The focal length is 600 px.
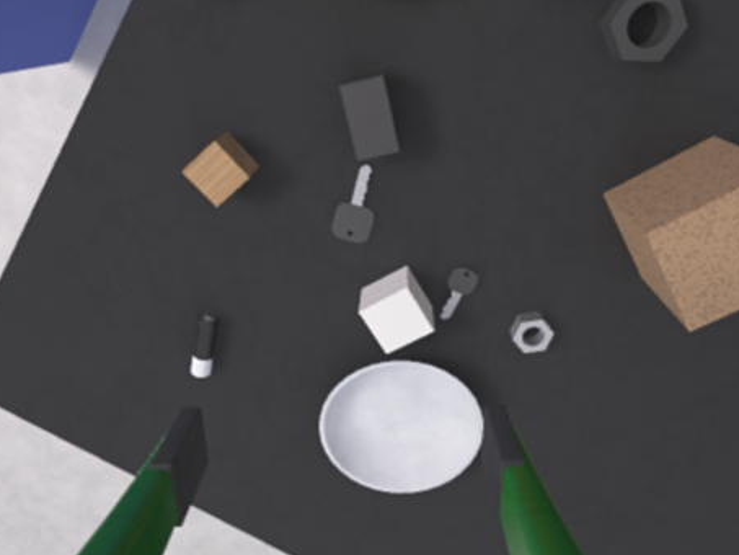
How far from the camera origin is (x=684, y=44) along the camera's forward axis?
0.36 metres

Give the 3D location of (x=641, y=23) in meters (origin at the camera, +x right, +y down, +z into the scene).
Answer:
(0.164, -0.153, 0.359)

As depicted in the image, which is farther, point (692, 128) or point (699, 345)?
point (699, 345)

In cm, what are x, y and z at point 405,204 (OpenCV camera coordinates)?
(2.5, -5.0, 41.2)

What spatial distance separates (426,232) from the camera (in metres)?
0.42

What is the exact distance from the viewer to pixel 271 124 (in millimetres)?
394

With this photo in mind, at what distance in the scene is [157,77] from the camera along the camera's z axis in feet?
1.26

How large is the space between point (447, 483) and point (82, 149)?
38.7cm

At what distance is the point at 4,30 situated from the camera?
90.3 cm

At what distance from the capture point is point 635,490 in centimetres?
50.8

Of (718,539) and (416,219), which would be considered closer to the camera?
(416,219)

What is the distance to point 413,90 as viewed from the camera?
38.1 cm

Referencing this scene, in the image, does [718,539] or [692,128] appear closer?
[692,128]

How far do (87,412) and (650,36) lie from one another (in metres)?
0.50

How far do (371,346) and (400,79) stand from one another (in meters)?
0.20

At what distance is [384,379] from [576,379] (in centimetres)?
15.1

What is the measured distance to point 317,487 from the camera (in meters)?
0.52
